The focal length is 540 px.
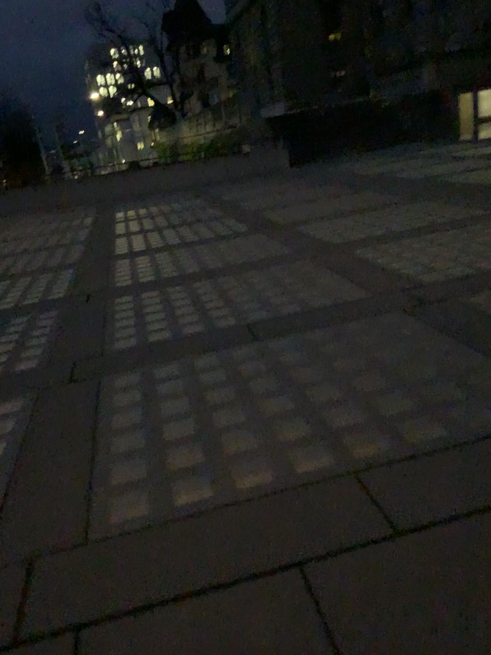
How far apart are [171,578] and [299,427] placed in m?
1.06

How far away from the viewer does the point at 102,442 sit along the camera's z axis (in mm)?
2863

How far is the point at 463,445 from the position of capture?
2.36m

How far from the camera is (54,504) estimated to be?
2.39 m

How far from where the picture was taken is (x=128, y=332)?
14.7 feet

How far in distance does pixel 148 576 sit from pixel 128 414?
132 centimetres

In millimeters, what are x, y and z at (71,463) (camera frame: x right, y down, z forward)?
(-857, 708, 2703)

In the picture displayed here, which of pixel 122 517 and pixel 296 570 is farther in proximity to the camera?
pixel 122 517

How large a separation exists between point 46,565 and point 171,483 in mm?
603

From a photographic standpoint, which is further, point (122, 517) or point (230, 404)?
point (230, 404)

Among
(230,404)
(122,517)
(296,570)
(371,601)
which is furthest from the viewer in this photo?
(230,404)

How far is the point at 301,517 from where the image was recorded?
2088 mm

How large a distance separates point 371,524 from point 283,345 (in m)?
1.90

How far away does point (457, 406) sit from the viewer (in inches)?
105

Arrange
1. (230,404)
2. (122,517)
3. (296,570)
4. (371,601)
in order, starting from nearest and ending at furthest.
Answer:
(371,601) → (296,570) → (122,517) → (230,404)

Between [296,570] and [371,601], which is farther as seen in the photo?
[296,570]

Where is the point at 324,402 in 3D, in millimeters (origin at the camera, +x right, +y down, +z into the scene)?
(436, 440, 2949)

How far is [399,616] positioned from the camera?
1.62 meters

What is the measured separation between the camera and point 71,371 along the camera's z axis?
3881 millimetres

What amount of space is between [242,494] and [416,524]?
0.70 m

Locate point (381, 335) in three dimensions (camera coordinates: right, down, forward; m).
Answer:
(0.93, 0.10, 3.72)

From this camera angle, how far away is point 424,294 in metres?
4.37

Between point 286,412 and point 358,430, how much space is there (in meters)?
0.42
